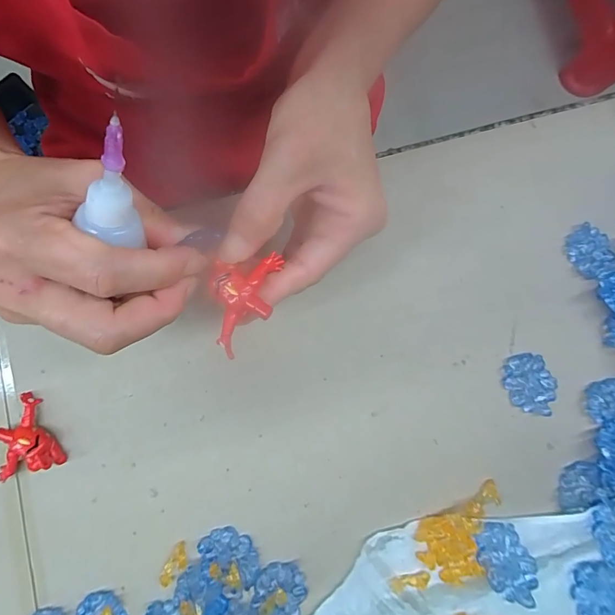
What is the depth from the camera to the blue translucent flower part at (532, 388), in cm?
25.8
